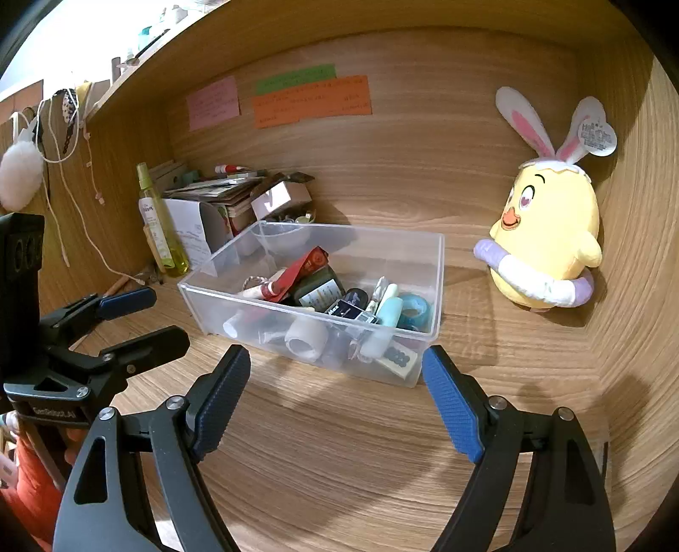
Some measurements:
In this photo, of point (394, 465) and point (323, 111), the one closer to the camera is point (394, 465).
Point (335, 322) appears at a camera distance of 19 centimeters.
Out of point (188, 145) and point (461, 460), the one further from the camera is point (188, 145).
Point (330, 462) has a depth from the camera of 17 centimeters.
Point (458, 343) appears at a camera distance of 24 centimeters.
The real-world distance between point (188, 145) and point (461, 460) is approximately 69 centimeters.
